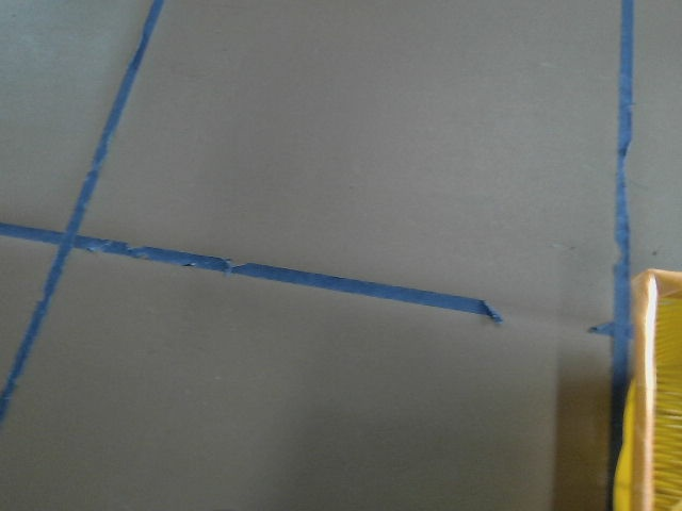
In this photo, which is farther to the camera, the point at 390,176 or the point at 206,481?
the point at 390,176

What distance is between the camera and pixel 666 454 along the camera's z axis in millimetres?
291

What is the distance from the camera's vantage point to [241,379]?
33.0 centimetres

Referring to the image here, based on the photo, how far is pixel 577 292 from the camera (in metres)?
0.336

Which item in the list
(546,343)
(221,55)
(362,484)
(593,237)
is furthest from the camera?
(221,55)

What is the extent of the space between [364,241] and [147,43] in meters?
0.267

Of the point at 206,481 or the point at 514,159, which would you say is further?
the point at 514,159

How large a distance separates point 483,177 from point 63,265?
0.319 m

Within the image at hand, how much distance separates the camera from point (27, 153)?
0.401 meters

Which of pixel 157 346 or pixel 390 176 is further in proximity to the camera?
pixel 390 176

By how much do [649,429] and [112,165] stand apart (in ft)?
1.310

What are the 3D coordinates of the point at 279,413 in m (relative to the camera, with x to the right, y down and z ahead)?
(-0.041, 0.104, 0.322)

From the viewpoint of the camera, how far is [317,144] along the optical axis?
38.7 centimetres

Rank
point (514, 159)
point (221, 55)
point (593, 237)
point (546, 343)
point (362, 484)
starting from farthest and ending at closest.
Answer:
point (221, 55)
point (514, 159)
point (593, 237)
point (546, 343)
point (362, 484)

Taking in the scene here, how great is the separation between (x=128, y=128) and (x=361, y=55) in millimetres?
201

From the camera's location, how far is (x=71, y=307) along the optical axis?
354mm

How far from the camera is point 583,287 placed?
0.336m

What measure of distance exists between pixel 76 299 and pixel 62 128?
151 millimetres

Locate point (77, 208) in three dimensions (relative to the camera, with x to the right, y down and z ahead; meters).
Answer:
(-0.205, -0.035, 0.381)

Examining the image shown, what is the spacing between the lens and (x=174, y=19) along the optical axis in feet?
1.438

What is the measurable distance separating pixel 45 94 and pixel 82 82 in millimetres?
33

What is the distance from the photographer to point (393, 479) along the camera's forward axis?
30.5cm

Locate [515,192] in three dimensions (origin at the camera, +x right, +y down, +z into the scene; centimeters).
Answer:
(12.7, -4.5, 36.3)
